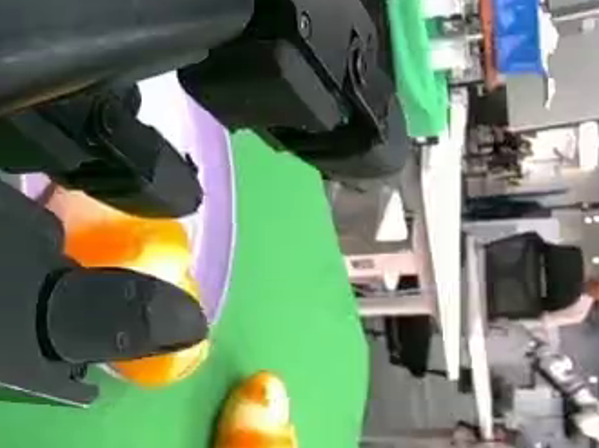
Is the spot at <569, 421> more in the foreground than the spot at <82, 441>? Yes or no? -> No.
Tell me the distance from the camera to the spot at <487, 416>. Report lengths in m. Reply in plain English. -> Seen from the camera, the spot at <487, 416> lies at a depth of 2.95 meters.
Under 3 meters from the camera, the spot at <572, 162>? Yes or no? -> No.
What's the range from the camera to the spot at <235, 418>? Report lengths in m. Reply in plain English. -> The spot at <235, 418> appears at a camera distance of 0.44 meters.
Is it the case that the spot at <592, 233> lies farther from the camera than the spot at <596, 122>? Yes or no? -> Yes.
